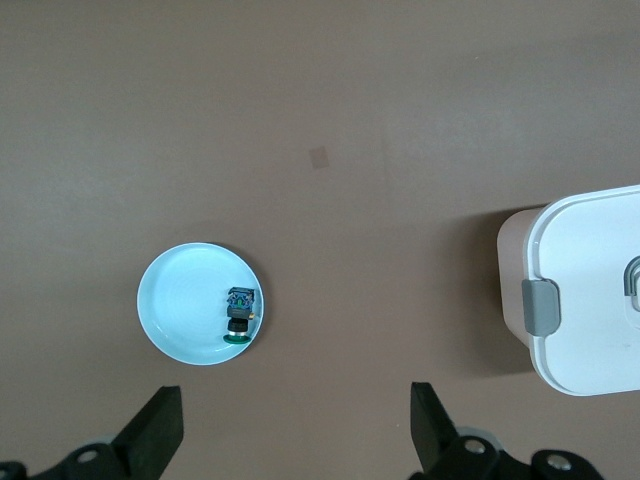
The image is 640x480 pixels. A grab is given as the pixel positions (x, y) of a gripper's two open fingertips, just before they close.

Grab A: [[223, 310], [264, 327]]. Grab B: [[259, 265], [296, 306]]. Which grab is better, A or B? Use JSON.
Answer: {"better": "A", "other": "misses"}

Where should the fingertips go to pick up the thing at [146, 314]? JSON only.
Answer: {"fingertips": [[223, 296], [260, 337]]}

